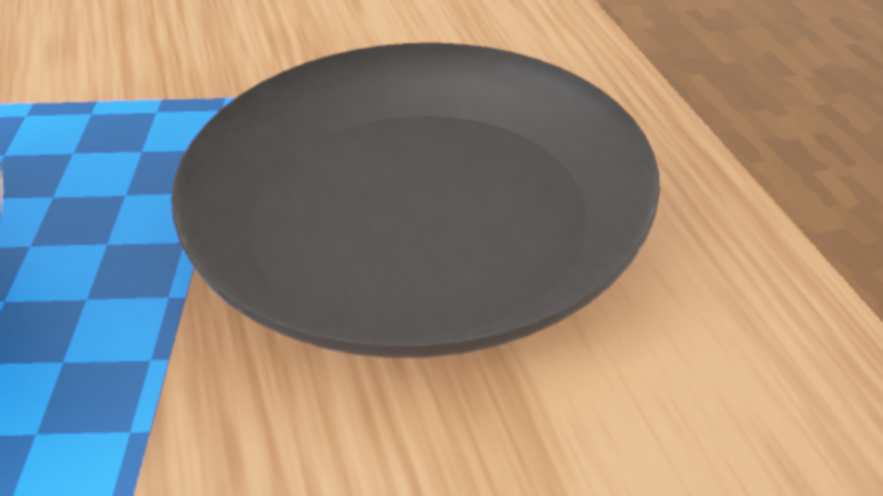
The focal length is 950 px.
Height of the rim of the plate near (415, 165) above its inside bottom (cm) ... 2.7
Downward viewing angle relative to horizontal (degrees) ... 42
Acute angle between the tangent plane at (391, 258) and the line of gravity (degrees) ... 90
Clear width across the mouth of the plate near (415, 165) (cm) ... 21.0
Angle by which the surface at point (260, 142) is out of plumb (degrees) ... 58
